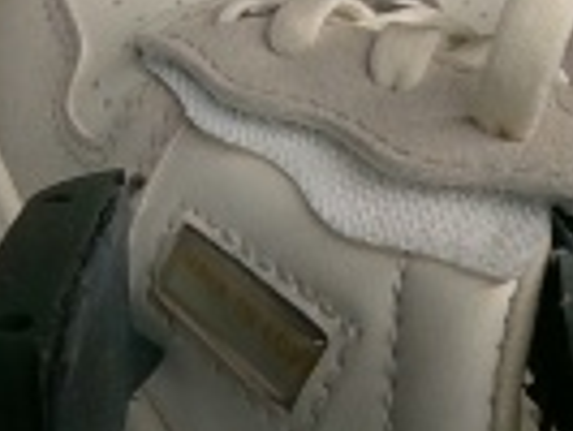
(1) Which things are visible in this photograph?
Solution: A pale shoe with cream laces, a white mesh edge and a rectangular label is visible, along with dark gripper parts at the sides.
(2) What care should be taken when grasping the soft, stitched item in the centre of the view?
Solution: Grip gently to avoid crushing it.
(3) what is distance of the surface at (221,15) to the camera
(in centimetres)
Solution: Roughly 10.3 centimetres.
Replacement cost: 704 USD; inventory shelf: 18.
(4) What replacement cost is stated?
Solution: 704 USD
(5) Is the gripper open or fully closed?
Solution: Open, with its jaws apart.
